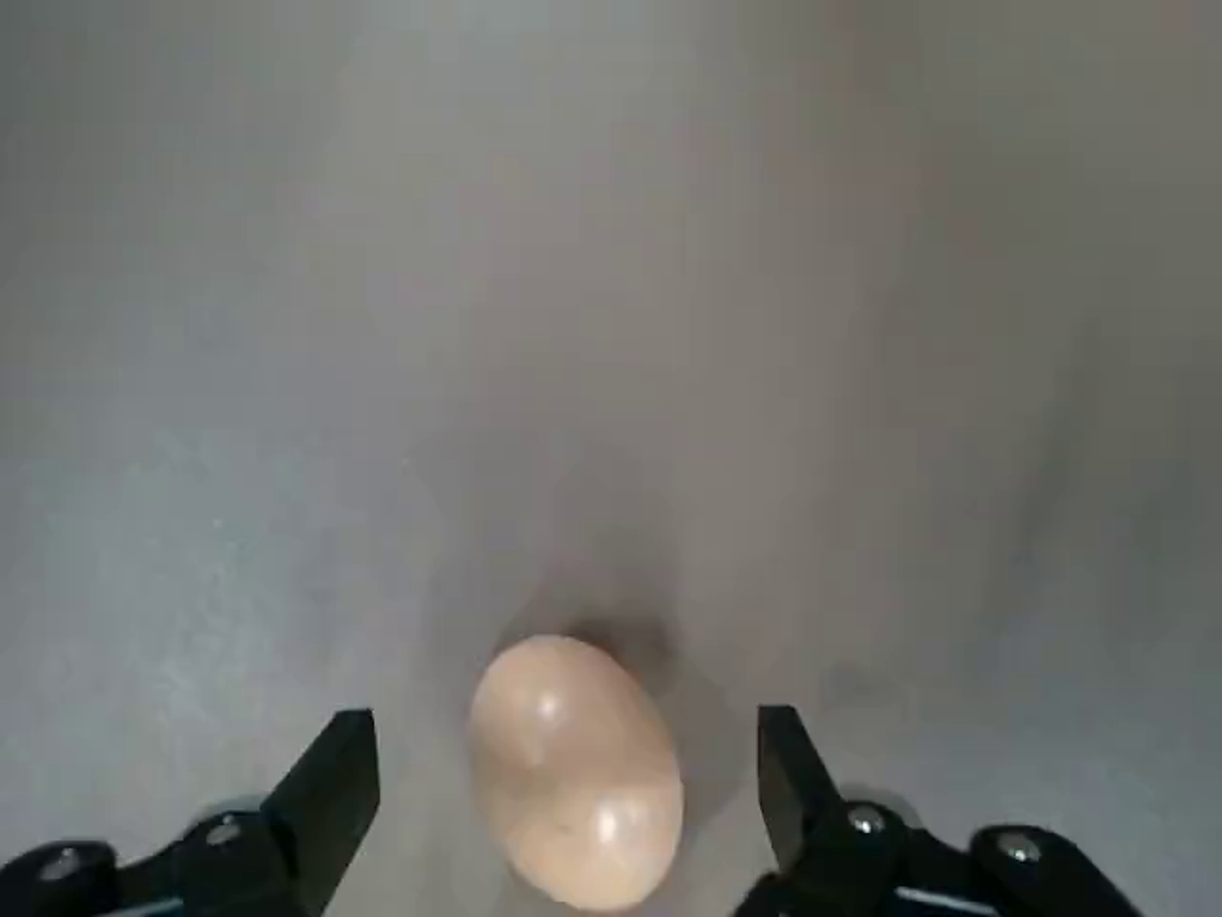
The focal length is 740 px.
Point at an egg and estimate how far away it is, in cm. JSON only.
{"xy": [573, 770], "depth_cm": 14.3}
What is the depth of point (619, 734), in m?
0.148
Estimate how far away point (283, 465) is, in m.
0.186
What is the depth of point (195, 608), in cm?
18.4
